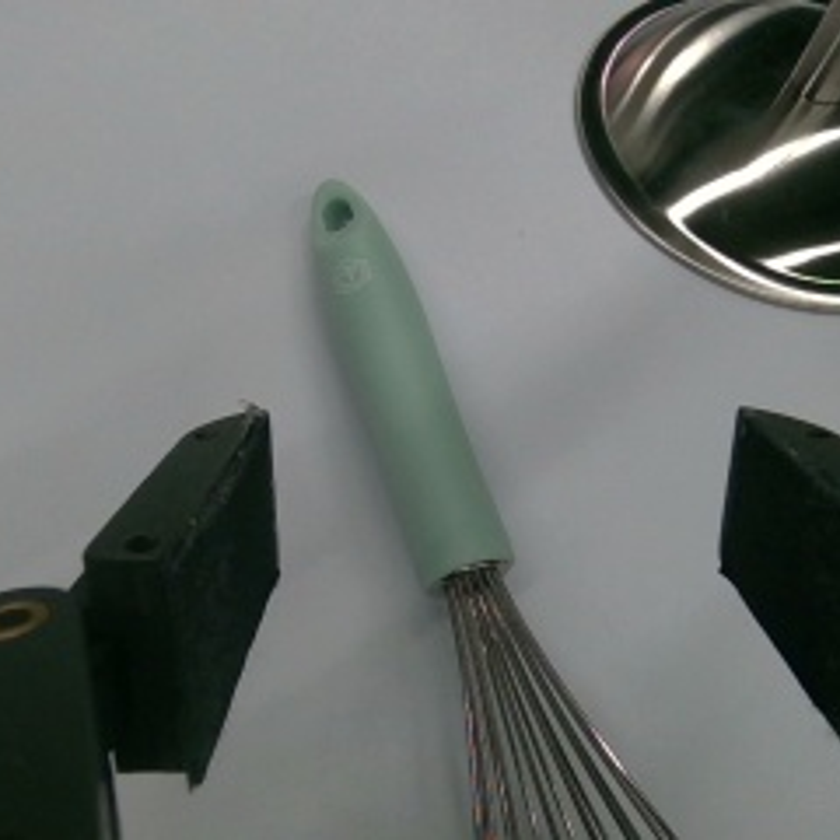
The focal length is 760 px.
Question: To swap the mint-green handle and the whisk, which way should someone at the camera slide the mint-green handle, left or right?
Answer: Right

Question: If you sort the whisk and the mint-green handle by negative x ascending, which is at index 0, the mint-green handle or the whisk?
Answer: The whisk

